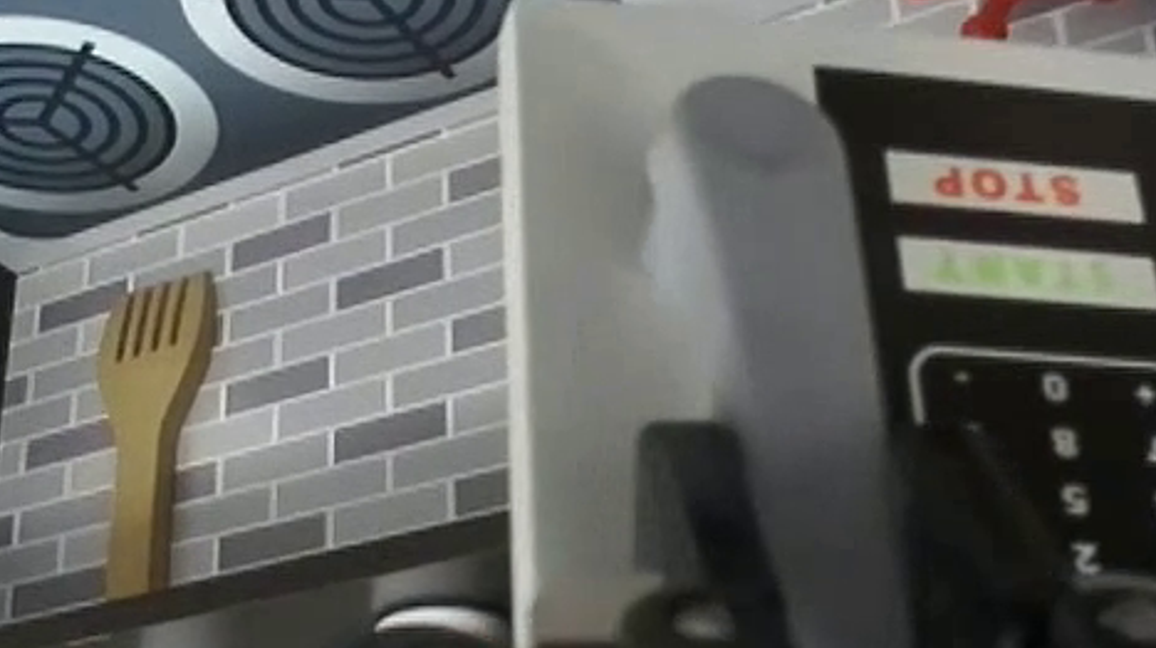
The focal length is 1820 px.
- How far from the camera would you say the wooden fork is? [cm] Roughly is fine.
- roughly 65 cm
